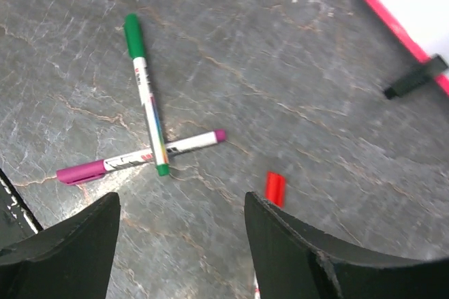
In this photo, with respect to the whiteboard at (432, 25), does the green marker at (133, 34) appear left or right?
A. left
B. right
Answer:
A
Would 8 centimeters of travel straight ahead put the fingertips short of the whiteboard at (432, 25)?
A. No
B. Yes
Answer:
B
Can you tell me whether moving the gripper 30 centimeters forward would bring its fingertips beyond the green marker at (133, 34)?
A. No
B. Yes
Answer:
B
